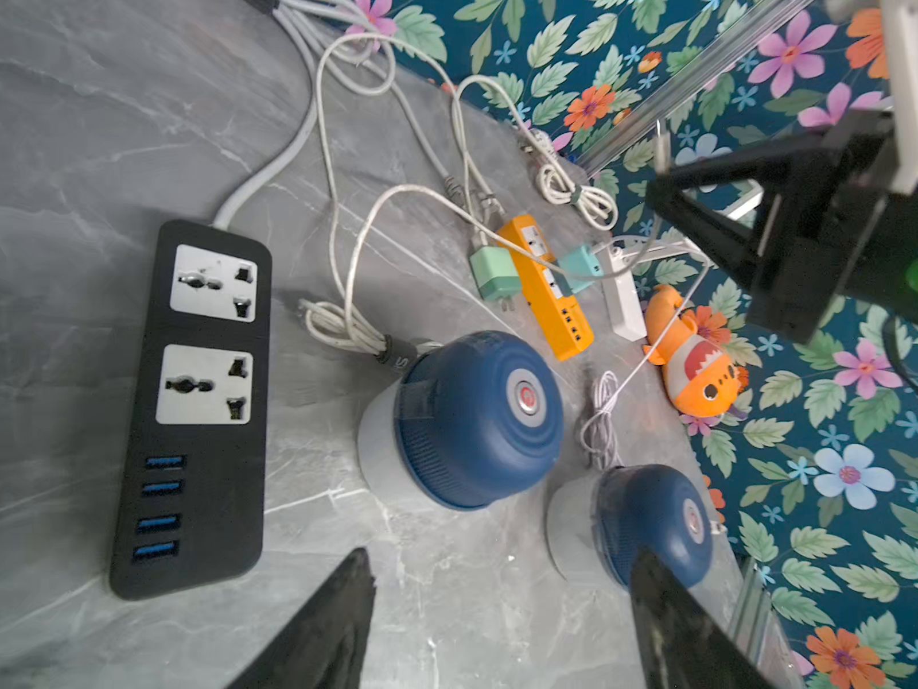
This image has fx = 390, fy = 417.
A ruler laid along the black power strip would read about 15.7cm.
